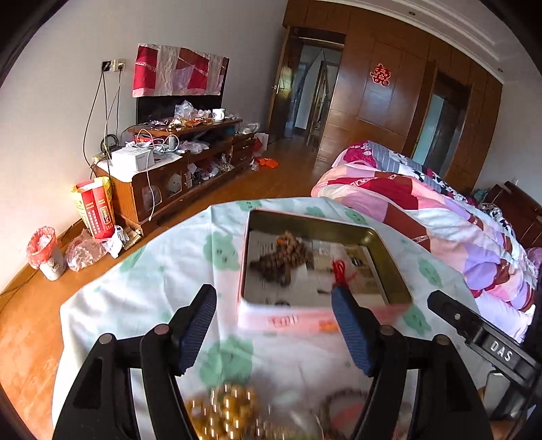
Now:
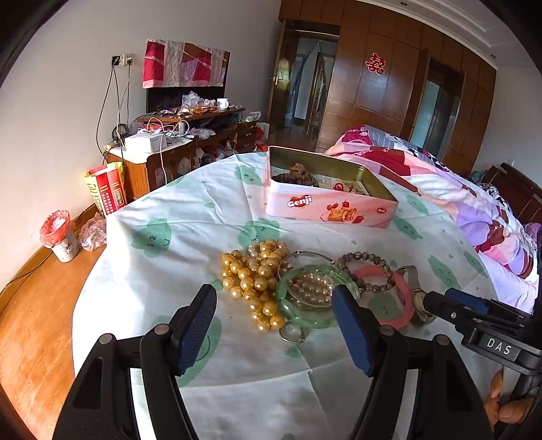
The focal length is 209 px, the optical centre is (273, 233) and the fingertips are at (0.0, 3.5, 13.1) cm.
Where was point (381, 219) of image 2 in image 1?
[387, 317]
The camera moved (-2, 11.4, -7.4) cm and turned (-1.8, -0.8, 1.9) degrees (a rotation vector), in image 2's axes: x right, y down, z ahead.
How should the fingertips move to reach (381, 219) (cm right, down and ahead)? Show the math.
Same point in image 1: (387, 317)
Lens distortion: too large to triangulate
Depth ~ 28.0 cm
Right of the camera ~ 16.1 cm
Down from the camera ~ -2.1 cm
Offset = (right, down, depth) - fingertips = (16.1, -2.1, 28.0) - (0.0, 3.5, 13.1) = (16.1, -5.6, 14.9) cm
Would closing now pinch that exact spot? no
